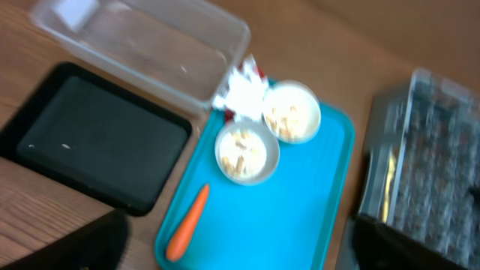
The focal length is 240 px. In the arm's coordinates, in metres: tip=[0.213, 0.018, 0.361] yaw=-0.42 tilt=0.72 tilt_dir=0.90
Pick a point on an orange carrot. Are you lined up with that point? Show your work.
Orange carrot: at (181, 239)
Where the gripper would land if lowered vertically: (196, 199)
Offset right in the picture ~ -0.023 m
Offset up in the picture ~ -0.065 m
Picture right, in the arm's axes = (cos(yaw), sin(yaw)) = (cos(-0.42), sin(-0.42)) = (0.913, -0.408)
Picture up, in the arm's axes = (-sin(yaw), cos(yaw)) = (0.408, 0.913)
Move = offset right * picture right + offset up * picture up = -0.023 * (0.913, -0.408) + (-0.065) * (0.408, 0.913) = (-0.048, -0.050) m
Target = tip + move = (0.213, 0.018) + (-0.048, -0.050) = (0.165, -0.032) m
Distance to move = sqrt((-0.048)**2 + (-0.050)**2) = 0.069 m
Lined up (within 0.02 m)? 0.069 >= 0.02, so no
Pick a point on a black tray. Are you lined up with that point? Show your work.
Black tray: at (87, 134)
Where the gripper would land if lowered vertically: (196, 199)
Offset right in the picture ~ -0.202 m
Offset up in the picture ~ 0.112 m
Picture right, in the arm's axes = (cos(yaw), sin(yaw)) = (cos(-0.42), sin(-0.42)) = (0.913, -0.408)
Picture up, in the arm's axes = (-sin(yaw), cos(yaw)) = (0.408, 0.913)
Move = offset right * picture right + offset up * picture up = -0.202 * (0.913, -0.408) + 0.112 * (0.408, 0.913) = (-0.139, 0.185) m
Target = tip + move = (0.213, 0.018) + (-0.139, 0.185) = (0.074, 0.203) m
Distance to move = sqrt((-0.139)**2 + 0.185**2) = 0.231 m
Lined up (within 0.02 m)? 0.231 >= 0.02, so no
